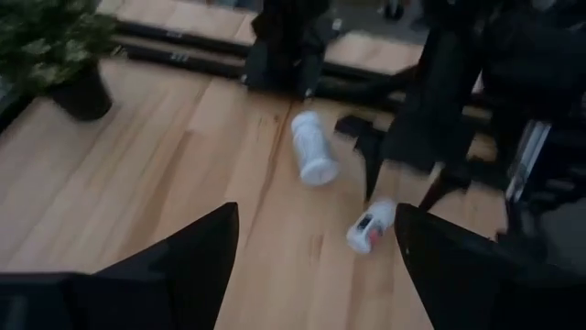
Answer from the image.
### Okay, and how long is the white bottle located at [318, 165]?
109 mm or so.

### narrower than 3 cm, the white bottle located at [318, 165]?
No.

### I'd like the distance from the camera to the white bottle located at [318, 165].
I'd say 373 mm.

